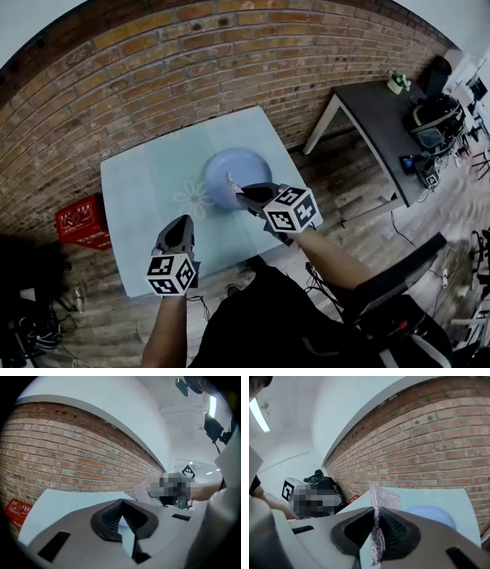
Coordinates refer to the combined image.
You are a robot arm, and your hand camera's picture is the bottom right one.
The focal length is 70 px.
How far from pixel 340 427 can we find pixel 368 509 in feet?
2.590

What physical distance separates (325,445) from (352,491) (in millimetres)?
982

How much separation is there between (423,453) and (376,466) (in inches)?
16.04

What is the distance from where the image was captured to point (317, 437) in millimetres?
1507

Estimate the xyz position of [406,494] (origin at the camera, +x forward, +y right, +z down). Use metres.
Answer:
(0.443, 0.257, 0.155)

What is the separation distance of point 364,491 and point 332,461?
3.724 feet

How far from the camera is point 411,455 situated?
0.413 m

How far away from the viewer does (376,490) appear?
0.120m

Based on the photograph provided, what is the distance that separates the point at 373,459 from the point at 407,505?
48.4 centimetres

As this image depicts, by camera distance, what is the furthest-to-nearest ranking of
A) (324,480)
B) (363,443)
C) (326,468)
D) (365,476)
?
1. (326,468)
2. (324,480)
3. (365,476)
4. (363,443)

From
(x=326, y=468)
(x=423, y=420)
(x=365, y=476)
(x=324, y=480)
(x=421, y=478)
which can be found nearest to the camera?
(x=423, y=420)

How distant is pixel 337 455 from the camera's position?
4.074ft

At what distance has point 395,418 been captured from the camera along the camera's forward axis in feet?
1.277

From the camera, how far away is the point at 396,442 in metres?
0.454

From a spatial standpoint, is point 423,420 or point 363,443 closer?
point 423,420

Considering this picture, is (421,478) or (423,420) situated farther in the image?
(421,478)

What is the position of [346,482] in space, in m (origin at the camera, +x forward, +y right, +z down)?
(1.363, -0.469, 0.190)

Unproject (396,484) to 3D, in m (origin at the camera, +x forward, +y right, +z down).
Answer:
(0.574, 0.236, 0.105)

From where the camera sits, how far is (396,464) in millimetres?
514

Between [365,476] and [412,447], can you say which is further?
[365,476]

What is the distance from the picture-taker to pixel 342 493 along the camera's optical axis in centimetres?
188.2

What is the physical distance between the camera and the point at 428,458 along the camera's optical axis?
34.3cm

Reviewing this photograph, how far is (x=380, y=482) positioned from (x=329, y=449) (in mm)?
949
